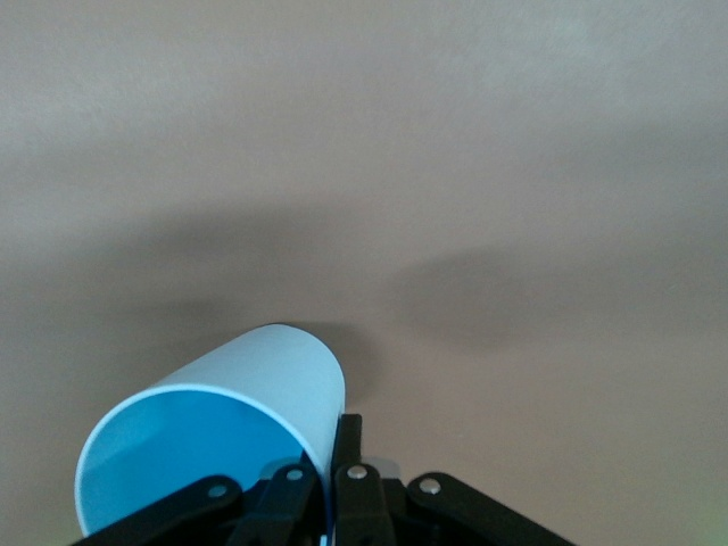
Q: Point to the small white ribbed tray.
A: I'd need a view that shows the small white ribbed tray, and this one doesn't.
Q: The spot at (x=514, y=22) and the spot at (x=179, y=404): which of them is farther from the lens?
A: the spot at (x=514, y=22)
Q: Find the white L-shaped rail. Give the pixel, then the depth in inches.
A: I'd need a view that shows the white L-shaped rail, and this one doesn't.
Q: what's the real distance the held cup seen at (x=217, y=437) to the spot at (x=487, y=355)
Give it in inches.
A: around 8.6 inches
